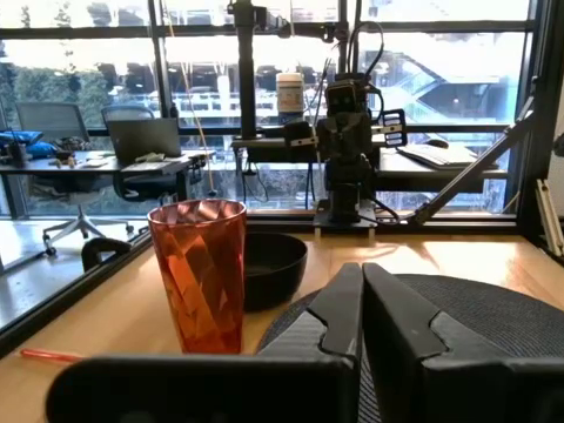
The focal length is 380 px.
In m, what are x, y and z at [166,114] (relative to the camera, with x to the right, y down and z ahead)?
(-0.992, -0.841, 3.425)

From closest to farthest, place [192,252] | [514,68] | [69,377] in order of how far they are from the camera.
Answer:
[69,377] → [192,252] → [514,68]

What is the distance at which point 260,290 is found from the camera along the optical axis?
484 millimetres

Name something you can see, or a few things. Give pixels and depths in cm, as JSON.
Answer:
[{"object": "thin pink straw", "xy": [53, 354], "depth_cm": 42.7}]

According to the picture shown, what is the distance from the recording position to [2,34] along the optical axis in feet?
11.15

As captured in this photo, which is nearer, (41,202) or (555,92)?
(555,92)

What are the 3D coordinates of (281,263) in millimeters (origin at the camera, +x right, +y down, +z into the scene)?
(1, 85, 620)

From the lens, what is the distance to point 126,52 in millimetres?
3348

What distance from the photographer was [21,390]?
0.38m

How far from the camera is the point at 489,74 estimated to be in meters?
3.02

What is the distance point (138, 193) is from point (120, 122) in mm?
635

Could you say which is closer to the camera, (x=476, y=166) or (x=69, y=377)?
(x=69, y=377)

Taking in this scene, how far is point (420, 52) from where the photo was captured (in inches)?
120.28

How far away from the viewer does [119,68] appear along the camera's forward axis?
11.101ft

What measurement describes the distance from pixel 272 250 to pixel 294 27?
93.0cm

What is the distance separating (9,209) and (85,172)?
2028 millimetres

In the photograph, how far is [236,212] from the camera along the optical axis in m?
0.39

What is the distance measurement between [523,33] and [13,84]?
431.0 cm
